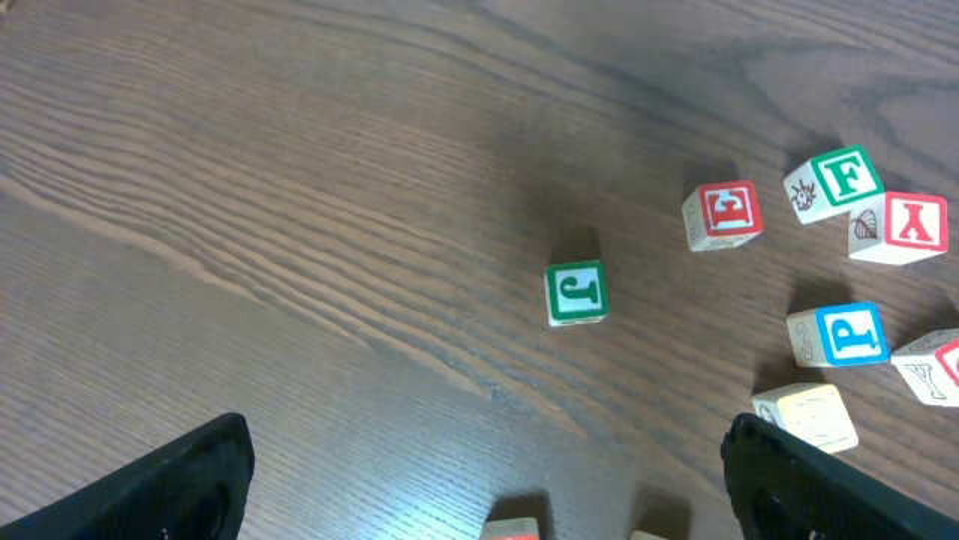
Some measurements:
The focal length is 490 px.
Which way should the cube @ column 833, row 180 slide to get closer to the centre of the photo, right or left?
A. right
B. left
B.
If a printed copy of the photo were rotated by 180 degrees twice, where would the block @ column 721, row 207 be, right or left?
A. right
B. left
A.
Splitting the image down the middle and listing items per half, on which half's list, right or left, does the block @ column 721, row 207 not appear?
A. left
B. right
A.
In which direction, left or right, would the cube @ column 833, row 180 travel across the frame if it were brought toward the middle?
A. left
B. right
A.
